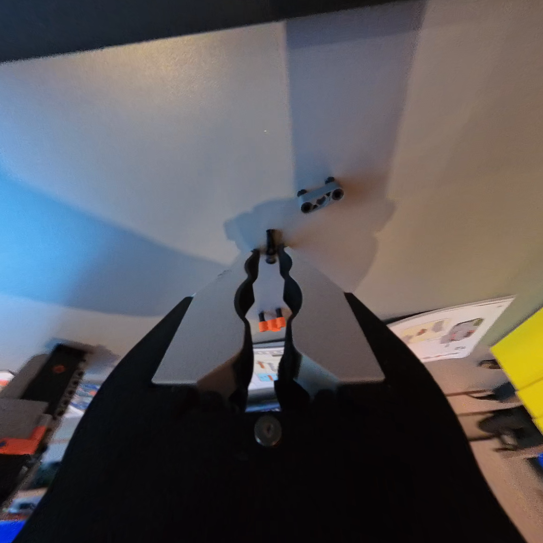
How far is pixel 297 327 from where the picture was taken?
0.264 feet

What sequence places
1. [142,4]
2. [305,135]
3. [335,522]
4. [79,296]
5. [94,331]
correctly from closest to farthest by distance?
1. [335,522]
2. [142,4]
3. [305,135]
4. [79,296]
5. [94,331]

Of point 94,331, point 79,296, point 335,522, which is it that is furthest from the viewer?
point 94,331

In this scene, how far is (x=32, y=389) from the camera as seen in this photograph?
184 mm

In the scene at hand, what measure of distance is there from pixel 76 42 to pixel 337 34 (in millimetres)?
94

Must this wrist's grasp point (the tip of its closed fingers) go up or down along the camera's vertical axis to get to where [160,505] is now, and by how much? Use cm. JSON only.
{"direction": "down", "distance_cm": 5.5}

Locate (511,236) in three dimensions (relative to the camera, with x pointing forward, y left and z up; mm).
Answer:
(162, -171, 25)

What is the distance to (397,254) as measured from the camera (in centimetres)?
16.7

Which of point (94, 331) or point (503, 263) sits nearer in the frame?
point (503, 263)

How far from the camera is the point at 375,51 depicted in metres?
0.089

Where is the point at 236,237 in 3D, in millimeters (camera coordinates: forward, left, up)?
(146, 22, 22)

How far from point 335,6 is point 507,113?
9.6 centimetres

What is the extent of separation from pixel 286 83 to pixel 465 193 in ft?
0.399

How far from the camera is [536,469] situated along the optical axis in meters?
4.655

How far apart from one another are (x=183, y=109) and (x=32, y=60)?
2.07 inches

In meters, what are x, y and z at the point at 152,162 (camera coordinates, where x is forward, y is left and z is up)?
(0.111, 0.058, 0.053)

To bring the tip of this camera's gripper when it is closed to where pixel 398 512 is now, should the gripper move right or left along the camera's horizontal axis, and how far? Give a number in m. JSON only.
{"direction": "right", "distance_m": 0.024}

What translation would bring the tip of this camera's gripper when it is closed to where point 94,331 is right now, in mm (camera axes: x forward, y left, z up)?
(50, 156, -67)

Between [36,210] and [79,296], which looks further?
[79,296]

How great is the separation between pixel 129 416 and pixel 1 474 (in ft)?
0.664

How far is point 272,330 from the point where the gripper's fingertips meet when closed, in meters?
0.084

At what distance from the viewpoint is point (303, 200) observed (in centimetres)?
11.7

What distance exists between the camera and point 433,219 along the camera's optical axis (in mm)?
147

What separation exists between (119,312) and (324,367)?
0.187m

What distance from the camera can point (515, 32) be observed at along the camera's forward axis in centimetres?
8.8

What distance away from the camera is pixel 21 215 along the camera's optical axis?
0.124m

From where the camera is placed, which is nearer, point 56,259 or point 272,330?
point 56,259
